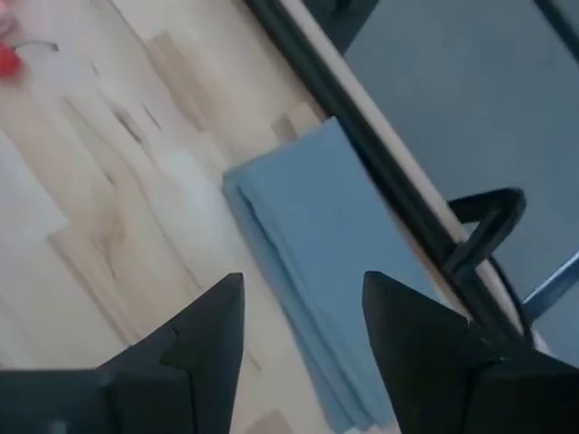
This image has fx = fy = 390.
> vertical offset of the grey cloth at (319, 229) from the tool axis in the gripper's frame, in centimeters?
down: 6
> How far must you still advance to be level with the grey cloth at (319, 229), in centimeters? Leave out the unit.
20
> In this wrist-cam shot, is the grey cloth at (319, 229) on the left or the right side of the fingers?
right
